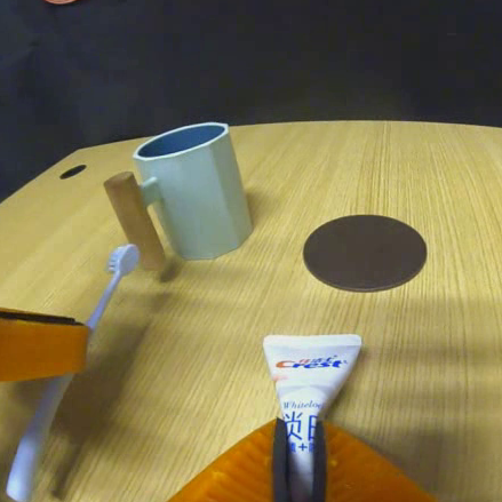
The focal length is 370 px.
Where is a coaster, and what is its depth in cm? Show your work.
Location: (364, 253)
Edges: (303, 253), (427, 253)
Size in pixels = 427 - 303 = 124 px
Physical size: about 9.5 cm
Depth = focal length * physical size / size in pixels = 370 * 9.5 / 124 = 28.3 cm
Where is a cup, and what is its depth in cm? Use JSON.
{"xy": [192, 188], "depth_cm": 24.7}
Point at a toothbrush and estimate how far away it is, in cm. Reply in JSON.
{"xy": [33, 447], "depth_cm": 12.3}
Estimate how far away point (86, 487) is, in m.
0.149
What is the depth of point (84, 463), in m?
0.162
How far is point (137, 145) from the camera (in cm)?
60.3
